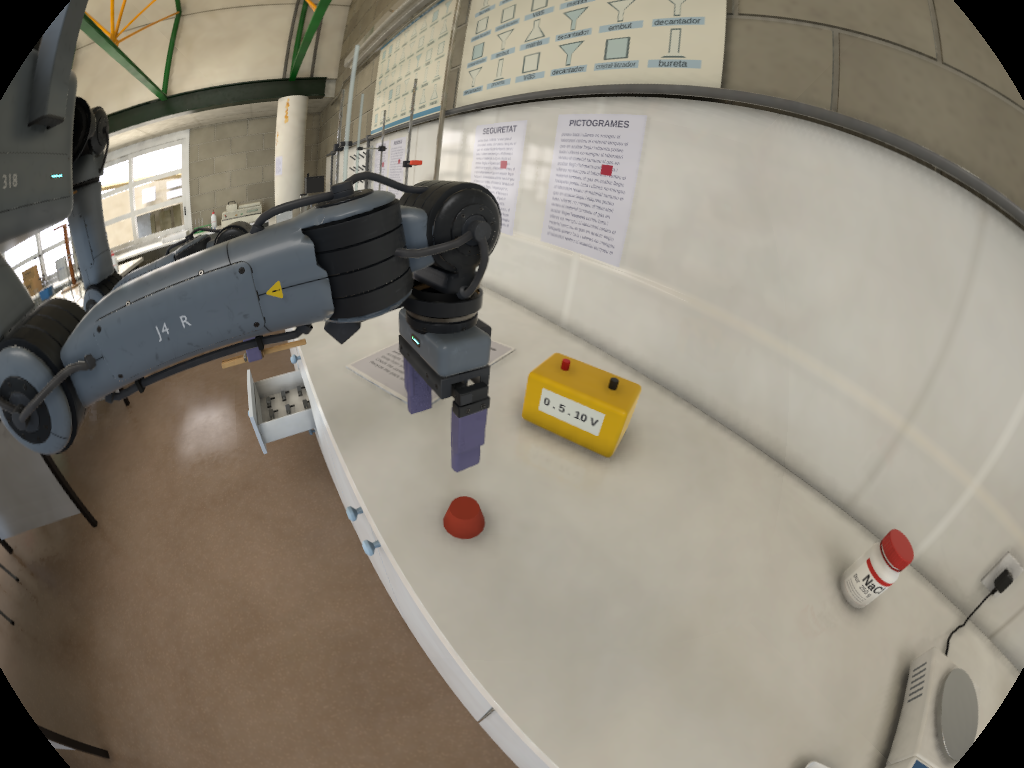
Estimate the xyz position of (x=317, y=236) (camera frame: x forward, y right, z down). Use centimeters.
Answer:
(17.5, -11.6, -8.8)

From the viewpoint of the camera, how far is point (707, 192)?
0.514m

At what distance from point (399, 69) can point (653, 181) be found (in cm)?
160.4

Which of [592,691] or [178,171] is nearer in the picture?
[592,691]

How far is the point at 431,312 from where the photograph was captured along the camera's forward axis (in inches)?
10.41

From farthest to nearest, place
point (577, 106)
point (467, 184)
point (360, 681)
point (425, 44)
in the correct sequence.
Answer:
1. point (425, 44)
2. point (360, 681)
3. point (577, 106)
4. point (467, 184)

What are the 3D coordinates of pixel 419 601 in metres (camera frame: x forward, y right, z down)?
(0.298, -0.092, 0.217)

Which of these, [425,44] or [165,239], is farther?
[165,239]

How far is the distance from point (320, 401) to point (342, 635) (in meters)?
1.004

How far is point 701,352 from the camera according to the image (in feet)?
2.052

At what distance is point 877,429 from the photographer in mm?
359

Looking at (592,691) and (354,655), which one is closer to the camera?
(592,691)

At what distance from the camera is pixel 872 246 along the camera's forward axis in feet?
1.010

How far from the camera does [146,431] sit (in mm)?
1446

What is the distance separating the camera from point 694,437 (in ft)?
1.889

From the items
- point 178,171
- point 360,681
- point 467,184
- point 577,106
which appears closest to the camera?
point 467,184

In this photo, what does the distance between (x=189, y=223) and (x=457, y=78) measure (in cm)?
381.4

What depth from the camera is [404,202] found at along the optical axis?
9.44 inches

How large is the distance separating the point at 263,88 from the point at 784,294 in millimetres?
3891

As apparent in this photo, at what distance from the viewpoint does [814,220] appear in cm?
37.7

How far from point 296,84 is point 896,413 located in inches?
163.05

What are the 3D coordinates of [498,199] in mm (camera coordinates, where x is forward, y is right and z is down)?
(969, -41, -559)

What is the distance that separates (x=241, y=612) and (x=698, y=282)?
1794 millimetres
